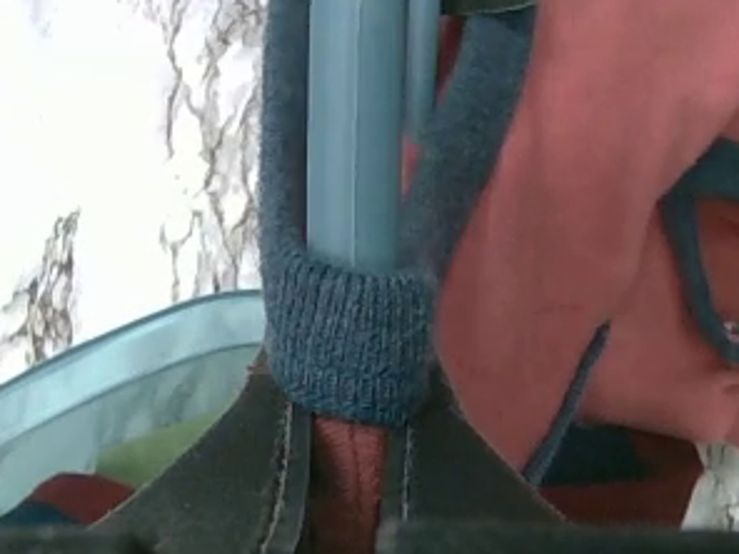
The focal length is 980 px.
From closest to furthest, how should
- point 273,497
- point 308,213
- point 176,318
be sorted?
point 273,497, point 308,213, point 176,318

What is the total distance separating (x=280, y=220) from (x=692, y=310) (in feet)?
0.602

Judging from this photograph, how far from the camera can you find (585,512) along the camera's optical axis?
0.245 m

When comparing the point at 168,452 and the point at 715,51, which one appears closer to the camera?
the point at 715,51

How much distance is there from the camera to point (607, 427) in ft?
0.953

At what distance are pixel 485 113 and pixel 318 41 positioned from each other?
0.142 ft

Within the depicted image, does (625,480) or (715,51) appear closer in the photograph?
(715,51)

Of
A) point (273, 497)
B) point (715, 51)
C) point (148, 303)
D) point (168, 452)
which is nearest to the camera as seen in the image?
point (273, 497)

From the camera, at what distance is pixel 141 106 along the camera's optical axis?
413mm

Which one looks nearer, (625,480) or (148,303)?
(625,480)

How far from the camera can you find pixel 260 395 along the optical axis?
11.3 centimetres

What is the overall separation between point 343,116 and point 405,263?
18 mm

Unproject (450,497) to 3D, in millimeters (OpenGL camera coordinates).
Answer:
(7, -19, -85)

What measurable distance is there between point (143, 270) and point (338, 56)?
311mm

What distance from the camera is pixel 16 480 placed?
1.111 feet

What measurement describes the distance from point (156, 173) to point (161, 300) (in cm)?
5.3

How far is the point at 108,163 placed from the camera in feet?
1.358

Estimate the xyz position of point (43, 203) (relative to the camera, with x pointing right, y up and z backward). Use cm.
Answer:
(-13.9, 3.2, -42.2)

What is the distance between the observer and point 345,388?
10.4 cm

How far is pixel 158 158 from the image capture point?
40.6cm

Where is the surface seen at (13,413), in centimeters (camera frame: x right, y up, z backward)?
(-11.1, -4.2, -31.4)

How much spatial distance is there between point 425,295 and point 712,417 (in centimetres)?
19.4

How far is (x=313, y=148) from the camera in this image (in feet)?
0.347
